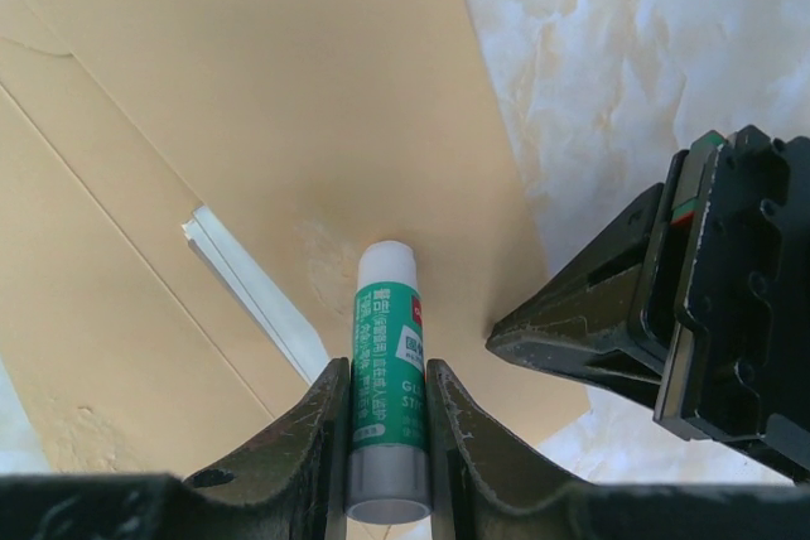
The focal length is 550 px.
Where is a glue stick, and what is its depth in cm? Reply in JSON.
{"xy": [389, 500], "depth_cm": 11.0}
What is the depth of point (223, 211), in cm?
14.9
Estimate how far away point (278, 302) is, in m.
0.165
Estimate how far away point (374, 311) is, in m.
0.137
